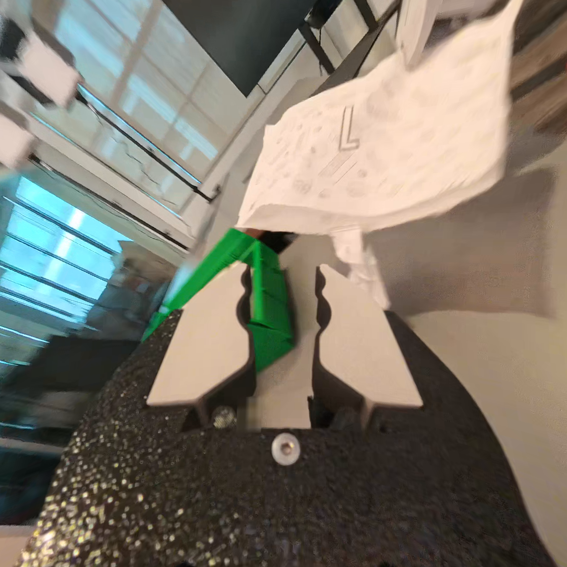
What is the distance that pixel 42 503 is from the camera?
2.470 metres

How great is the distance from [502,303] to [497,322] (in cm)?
1.6

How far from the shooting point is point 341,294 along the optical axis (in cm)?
10.3

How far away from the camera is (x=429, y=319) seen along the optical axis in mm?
218

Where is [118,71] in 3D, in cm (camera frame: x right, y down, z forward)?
(-201.8, -258.9, 291.1)

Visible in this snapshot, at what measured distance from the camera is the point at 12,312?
14.698ft

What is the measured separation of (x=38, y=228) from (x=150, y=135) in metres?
2.622

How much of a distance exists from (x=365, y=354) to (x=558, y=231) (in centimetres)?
22.2

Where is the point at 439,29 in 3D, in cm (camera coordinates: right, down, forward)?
(12.3, -20.0, 18.8)

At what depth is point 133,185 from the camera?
3656 mm

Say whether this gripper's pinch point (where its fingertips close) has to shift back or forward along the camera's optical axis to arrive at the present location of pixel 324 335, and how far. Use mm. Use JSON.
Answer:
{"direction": "back", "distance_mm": 62}

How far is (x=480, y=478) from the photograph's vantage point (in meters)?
0.049

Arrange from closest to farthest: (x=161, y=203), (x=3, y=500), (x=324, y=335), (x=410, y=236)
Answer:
1. (x=324, y=335)
2. (x=410, y=236)
3. (x=3, y=500)
4. (x=161, y=203)

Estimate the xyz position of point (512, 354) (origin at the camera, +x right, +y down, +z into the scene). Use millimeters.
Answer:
(159, 50, 165)

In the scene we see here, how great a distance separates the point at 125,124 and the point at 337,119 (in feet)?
13.948

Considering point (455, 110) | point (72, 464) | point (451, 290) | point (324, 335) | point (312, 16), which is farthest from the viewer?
point (312, 16)

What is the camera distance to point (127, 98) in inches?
120.70

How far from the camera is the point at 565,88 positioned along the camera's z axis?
0.973 meters

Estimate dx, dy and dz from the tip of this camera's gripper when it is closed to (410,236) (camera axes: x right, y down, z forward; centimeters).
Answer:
(15.1, -4.8, 14.1)

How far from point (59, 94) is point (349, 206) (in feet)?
6.110

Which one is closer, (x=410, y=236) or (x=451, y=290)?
(x=451, y=290)

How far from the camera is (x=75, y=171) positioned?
3.300 meters

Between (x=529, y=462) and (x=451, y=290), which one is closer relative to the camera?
(x=529, y=462)

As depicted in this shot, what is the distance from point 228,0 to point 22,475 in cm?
465.6

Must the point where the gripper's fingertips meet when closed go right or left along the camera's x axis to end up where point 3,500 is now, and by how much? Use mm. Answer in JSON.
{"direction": "left", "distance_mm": 2673}

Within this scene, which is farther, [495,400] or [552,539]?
[495,400]

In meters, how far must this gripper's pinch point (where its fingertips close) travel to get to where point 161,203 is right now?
4.462
